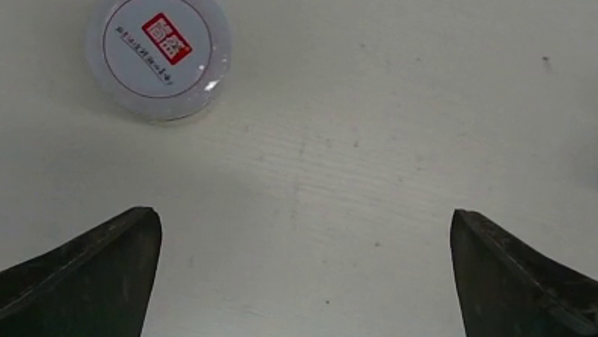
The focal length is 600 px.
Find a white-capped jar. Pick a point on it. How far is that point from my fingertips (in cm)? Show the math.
Where the fingertips would meet: at (302, 222), depth ≈ 14.9 cm
White-capped jar: at (159, 35), depth ≈ 24.7 cm
Forward = object depth - fingertip depth = 24.7 - 14.9 = 9.8 cm
Right of the fingertips ≈ -6.3 cm
Down from the fingertips ≈ -6.7 cm
Straight-line distance = sqrt(forward^2 + right^2 + down^2) = sqrt(9.8^2 + (-6.3)^2 + (-6.7)^2) = 13.4 cm
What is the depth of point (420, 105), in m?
0.372
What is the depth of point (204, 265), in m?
0.346
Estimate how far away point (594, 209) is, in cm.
39.8
